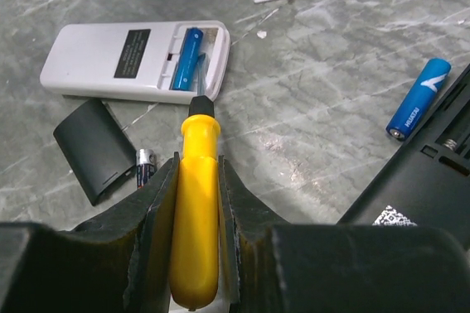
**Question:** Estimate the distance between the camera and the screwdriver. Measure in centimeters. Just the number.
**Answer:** 11.1

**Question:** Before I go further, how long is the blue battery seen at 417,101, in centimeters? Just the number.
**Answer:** 4.5

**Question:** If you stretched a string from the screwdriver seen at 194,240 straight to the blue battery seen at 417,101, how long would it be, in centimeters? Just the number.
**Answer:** 11.8

